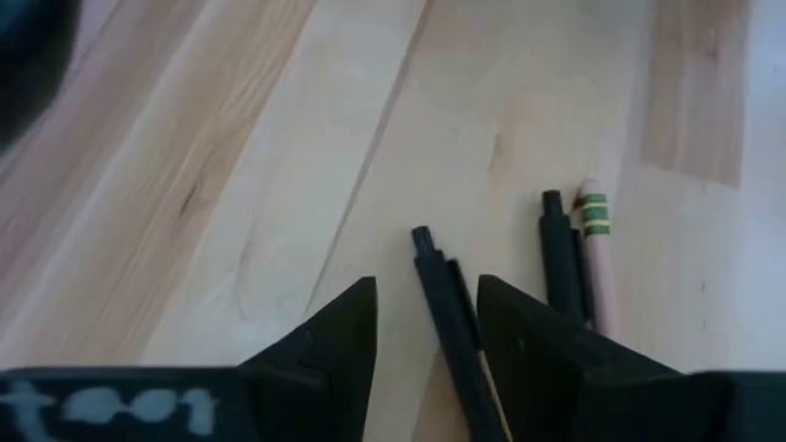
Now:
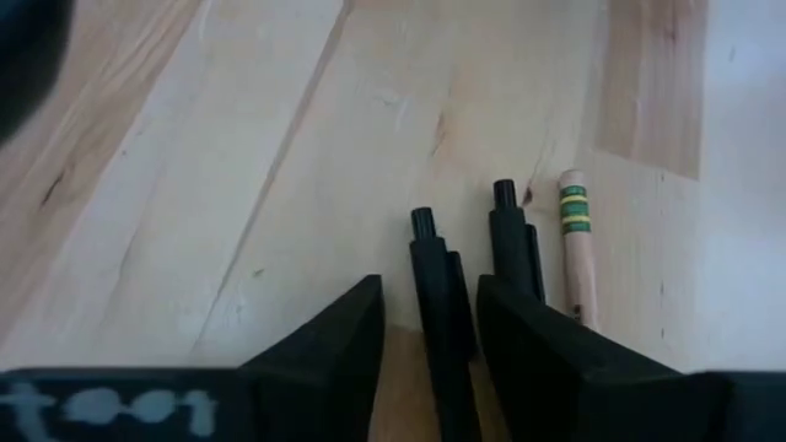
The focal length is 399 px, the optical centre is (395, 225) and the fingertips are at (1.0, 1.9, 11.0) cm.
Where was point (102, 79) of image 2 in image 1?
[220, 112]
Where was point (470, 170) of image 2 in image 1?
[525, 182]
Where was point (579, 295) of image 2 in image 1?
[599, 291]
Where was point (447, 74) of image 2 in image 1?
[501, 105]
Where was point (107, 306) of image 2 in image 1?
[228, 298]
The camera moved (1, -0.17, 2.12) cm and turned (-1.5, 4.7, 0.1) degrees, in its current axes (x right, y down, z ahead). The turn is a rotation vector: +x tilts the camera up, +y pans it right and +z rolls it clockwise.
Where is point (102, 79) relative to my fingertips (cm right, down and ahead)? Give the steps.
Same point in image 1: (220, 112)
Lens distortion: small
With the camera's turn undone = (220, 112) rotated by (1.5, -4.7, -0.1) degrees = (178, 96)
Parallax in x = 178 − 102 = 76 px
Pixels from centre = 178 − 395 = -217 px
Depth = (focal length × move right − pixels from centre × move ahead) ÷ parallax = (399 × 1 − (-217) × 2.12) ÷ 76 = (399 − (-460.04)) ÷ 76 = 859.04 ÷ 76 = 11.3 cm
Right of the camera = (x − centre x) × depth ÷ focal length = (102 − 395) × 11.3 ÷ 399 = -8.3 cm
Down from the camera = (y − centre y) × depth ÷ focal length = (79 − 225) × 11.3 ÷ 399 = -4.1 cm
From the fingertips = (right, down, depth) − fingertips = (-8.3, -4.1, 11.3) − (1.0, 1.9, 11.0) = (-9.3, -6.0, 0.3) cm
Between the fingers? no
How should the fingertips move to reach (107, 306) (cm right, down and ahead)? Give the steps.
Same point in image 1: (228, 298)
Lens distortion: small
With the camera's turn undone = (228, 298) rotated by (1.5, -4.7, -0.1) degrees = (189, 290)
Parallax in x = 189 − 107 = 82 px
Pixels from centre = 189 − 395 = -206 px
Depth = (focal length × move right − pixels from centre × move ahead) ÷ parallax = (399 × 1 − (-206) × 2.12) ÷ 82 = (399 − (-436.72)) ÷ 82 = 835.72 ÷ 82 = 10.2 cm
Right of the camera = (x − centre x) × depth ÷ focal length = (107 − 395) × 10.2 ÷ 399 = -7.4 cm
Down from the camera = (y − centre y) × depth ÷ focal length = (306 − 225) × 10.2 ÷ 399 = 2.1 cm
From the fingertips = (right, down, depth) − fingertips = (-7.4, 2.1, 10.2) − (1.0, 1.9, 11.0) = (-8.4, 0.2, -0.8) cm
Between the fingers? no
